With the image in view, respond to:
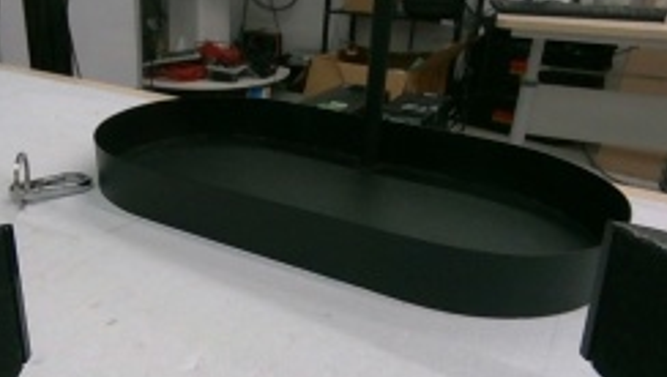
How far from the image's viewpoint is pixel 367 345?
0.225 metres

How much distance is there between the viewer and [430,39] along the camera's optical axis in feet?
10.297

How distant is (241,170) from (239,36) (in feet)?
11.252

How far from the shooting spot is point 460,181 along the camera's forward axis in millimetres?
386

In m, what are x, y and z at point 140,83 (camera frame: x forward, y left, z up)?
(2.915, 0.971, 0.532)

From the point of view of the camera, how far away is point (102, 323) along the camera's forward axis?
0.217 metres

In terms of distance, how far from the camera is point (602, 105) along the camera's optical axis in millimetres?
1788

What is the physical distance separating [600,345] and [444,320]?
14.8 centimetres

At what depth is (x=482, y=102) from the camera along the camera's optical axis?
2.851m

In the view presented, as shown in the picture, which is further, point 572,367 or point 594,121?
point 594,121

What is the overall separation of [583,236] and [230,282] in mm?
191

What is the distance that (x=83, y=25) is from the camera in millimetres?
2461

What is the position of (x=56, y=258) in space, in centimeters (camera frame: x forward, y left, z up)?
(26.0, 12.9, -3.2)

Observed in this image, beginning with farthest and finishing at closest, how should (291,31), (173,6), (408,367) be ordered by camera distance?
(291,31) > (173,6) > (408,367)

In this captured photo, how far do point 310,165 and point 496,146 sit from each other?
0.114 metres

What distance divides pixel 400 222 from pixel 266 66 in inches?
127.04

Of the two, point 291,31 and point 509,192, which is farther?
point 291,31

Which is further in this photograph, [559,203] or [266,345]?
[559,203]

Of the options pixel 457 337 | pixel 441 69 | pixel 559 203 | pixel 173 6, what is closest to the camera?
pixel 457 337

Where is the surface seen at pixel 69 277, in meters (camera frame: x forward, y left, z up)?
(0.245, 0.115, -0.039)

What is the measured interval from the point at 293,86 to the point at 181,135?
10.227ft

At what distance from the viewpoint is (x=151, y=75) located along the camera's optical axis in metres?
3.083

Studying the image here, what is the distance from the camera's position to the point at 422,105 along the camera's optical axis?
191.1cm
